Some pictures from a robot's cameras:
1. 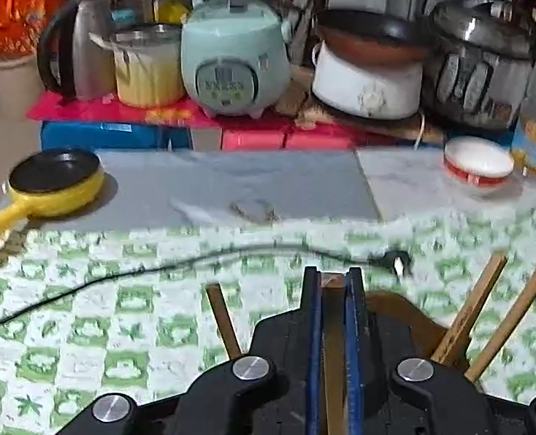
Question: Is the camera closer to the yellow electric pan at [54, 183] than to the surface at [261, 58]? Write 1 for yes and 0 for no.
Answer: 1

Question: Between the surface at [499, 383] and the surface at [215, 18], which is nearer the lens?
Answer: The surface at [499, 383]

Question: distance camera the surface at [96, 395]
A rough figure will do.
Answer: 36 centimetres

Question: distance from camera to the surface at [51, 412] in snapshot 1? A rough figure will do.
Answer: 34 centimetres

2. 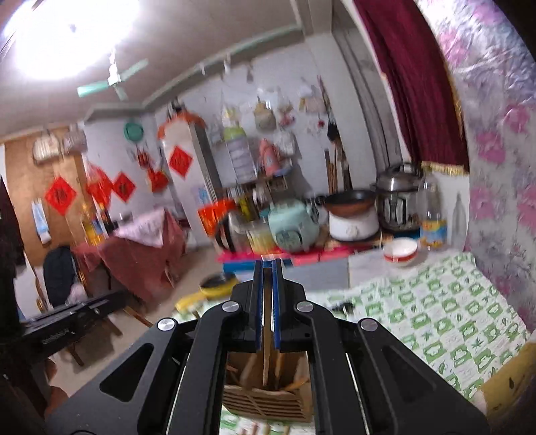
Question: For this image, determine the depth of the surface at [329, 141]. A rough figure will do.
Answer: 216 centimetres

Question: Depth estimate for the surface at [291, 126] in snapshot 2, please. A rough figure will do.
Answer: 222 centimetres

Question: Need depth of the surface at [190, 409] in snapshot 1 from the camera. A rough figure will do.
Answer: 7 centimetres

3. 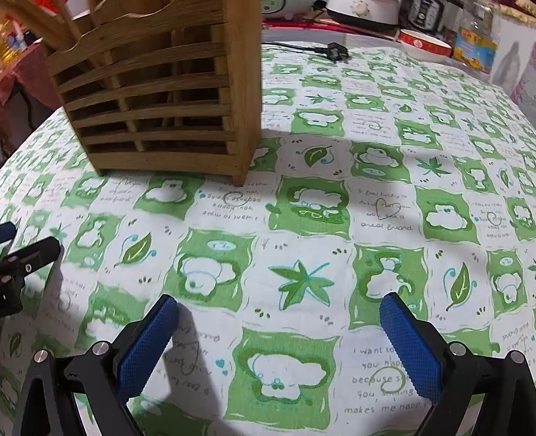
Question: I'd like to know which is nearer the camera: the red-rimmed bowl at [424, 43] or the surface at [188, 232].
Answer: The surface at [188, 232]

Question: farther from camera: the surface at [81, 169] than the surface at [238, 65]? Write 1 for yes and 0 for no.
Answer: 1

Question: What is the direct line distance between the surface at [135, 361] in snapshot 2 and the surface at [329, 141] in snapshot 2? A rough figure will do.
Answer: 240 centimetres

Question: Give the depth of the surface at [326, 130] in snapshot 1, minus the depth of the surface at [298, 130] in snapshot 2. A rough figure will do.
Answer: -136 centimetres

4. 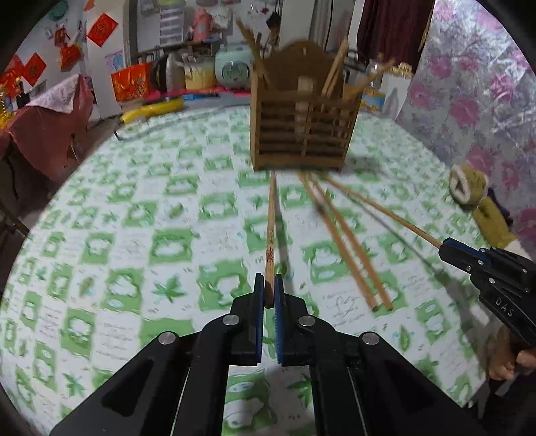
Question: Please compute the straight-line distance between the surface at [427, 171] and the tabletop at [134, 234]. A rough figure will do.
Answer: 57 centimetres

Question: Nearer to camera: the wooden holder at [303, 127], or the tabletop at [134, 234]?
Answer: The tabletop

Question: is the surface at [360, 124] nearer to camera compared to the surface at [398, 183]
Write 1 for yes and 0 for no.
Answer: 0

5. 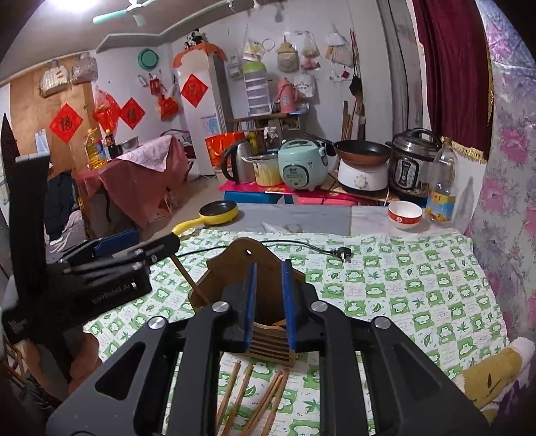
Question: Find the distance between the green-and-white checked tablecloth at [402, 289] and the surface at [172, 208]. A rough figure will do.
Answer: 215 centimetres

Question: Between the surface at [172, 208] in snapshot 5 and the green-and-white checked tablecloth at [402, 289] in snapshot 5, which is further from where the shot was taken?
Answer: The surface at [172, 208] in snapshot 5

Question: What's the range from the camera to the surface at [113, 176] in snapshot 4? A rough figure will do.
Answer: 26 centimetres

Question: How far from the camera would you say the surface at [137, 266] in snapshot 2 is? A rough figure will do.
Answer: 141 centimetres

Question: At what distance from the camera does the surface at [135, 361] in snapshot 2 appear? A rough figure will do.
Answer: 4 centimetres

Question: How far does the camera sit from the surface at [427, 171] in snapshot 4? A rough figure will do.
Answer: 37 centimetres

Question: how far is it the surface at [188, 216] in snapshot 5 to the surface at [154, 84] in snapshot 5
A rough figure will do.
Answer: 206 centimetres

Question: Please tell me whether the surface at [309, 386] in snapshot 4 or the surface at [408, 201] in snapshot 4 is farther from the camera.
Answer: The surface at [408, 201] in snapshot 4

